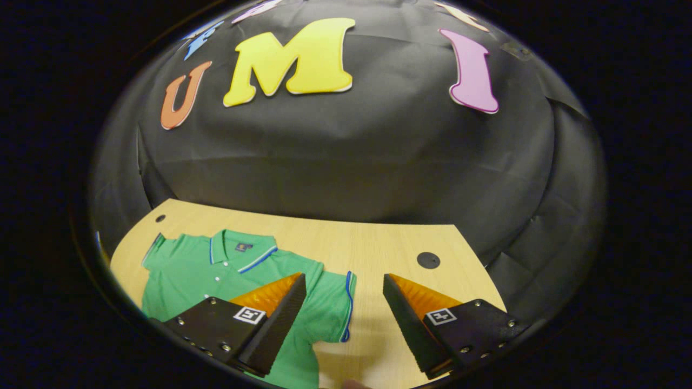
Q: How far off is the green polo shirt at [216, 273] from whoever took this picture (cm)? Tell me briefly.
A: Along the camera's viewing axis, the green polo shirt at [216, 273] is 24.2cm out.
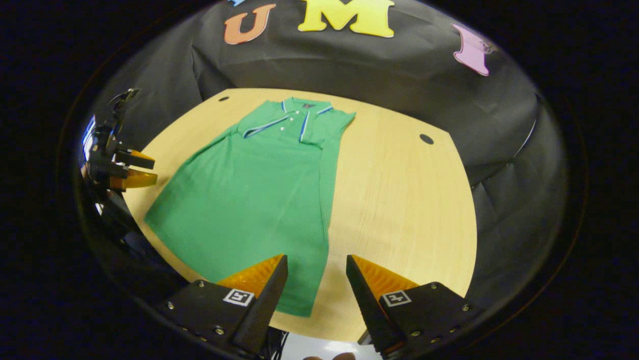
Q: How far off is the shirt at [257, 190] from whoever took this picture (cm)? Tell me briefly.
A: Along the camera's viewing axis, the shirt at [257, 190] is 28.7cm out.
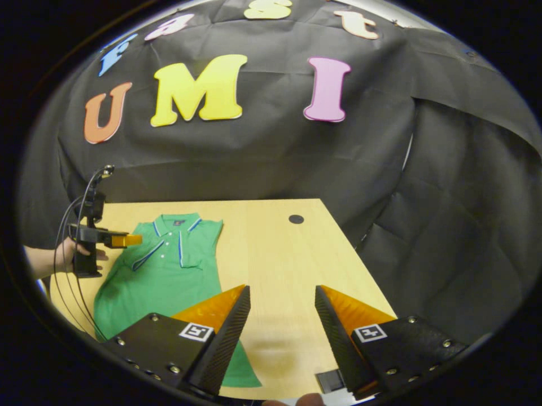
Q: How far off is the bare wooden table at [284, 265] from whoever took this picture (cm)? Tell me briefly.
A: Along the camera's viewing axis, the bare wooden table at [284, 265] is 42.6cm out.
